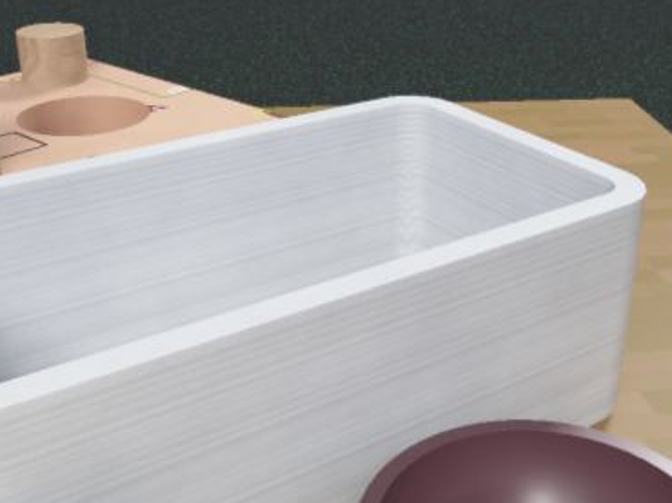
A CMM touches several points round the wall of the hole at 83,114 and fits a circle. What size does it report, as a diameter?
5.1 cm
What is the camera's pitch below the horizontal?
26 deg
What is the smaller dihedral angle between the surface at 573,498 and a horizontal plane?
53 deg
